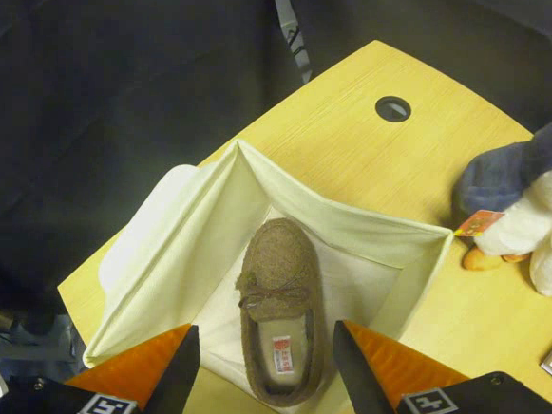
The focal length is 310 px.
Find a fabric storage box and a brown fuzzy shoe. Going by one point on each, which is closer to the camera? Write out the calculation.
Fabric storage box: pixel (168, 269), depth ≈ 24.8 cm
Brown fuzzy shoe: pixel (278, 283), depth ≈ 31.4 cm
Comparison: 24.8 < 31.4
Answer: fabric storage box
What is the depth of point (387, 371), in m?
0.093
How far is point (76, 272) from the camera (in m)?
0.443
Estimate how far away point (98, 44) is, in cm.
47.3
